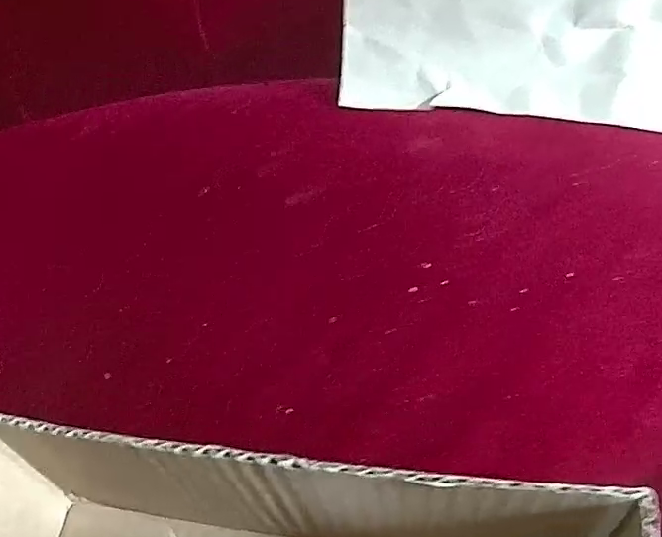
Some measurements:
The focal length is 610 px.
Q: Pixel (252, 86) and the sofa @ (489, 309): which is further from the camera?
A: pixel (252, 86)
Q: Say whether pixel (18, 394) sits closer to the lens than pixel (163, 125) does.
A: yes
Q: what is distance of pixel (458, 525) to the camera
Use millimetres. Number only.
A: 159
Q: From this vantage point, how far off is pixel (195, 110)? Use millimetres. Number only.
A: 400
